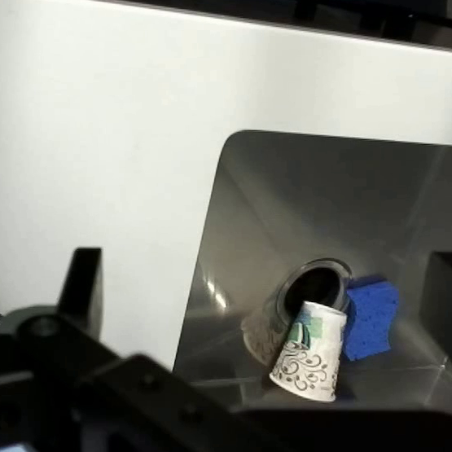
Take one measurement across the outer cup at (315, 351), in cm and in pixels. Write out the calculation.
Physical size ~ 7.6 cm
Opposite edges: (286, 341), (338, 360)
Apparent size = sqrt((338 - 286)**2 + (360 - 341)**2) = 55 px
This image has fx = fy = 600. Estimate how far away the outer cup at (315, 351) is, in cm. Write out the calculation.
Depth = focal length * physical size / apparent size = 600 * 7.6 / 55 = 82.9 cm
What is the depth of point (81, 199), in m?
0.460
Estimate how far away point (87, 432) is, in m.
0.097
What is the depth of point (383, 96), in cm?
49.8
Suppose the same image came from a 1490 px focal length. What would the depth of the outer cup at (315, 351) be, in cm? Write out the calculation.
Depth = focal length * physical size / apparent size = 1490 * 7.6 / 55 = 205.9 cm
